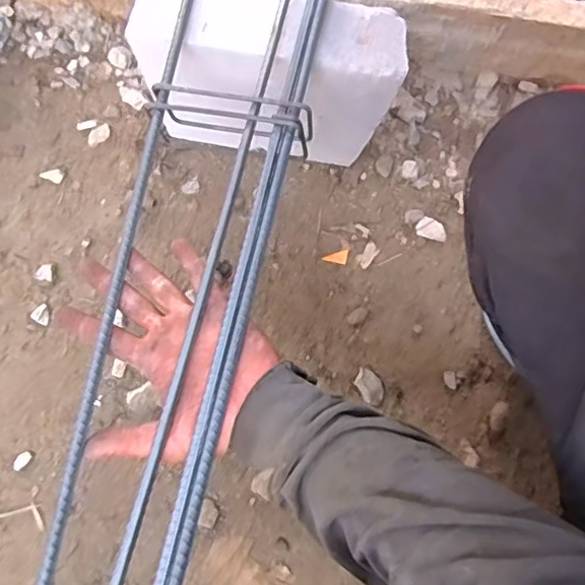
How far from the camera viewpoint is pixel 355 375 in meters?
0.644

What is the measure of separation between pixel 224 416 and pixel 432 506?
0.499 feet

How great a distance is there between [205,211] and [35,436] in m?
0.311

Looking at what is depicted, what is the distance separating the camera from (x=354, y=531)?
37.2 centimetres

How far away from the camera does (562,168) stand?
262 millimetres

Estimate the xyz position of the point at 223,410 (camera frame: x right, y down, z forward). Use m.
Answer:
(-0.048, 0.082, 0.412)

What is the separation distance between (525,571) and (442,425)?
0.330 meters

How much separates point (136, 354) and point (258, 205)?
0.485ft

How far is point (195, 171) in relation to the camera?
70.8cm

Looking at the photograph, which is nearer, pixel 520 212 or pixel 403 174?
pixel 520 212

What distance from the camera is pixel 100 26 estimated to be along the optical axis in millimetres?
757

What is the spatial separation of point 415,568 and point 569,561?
0.265ft

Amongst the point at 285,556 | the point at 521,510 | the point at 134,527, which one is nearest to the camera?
the point at 521,510

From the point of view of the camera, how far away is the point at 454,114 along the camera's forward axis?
73.0cm

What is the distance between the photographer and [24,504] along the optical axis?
1.991ft

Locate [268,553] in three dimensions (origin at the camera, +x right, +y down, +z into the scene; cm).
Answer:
(-2.3, 25.8, 59.6)

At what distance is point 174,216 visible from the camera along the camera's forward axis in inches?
27.32

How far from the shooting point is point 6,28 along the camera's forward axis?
0.755 meters

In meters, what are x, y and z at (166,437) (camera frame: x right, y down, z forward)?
(-0.088, 0.099, 0.409)

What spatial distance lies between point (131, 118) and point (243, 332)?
42.7cm

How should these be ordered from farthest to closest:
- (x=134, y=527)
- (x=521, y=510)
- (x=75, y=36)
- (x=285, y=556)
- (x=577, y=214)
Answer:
(x=75, y=36), (x=285, y=556), (x=134, y=527), (x=521, y=510), (x=577, y=214)

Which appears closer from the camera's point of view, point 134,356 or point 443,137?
point 134,356

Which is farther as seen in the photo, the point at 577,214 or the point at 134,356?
the point at 134,356
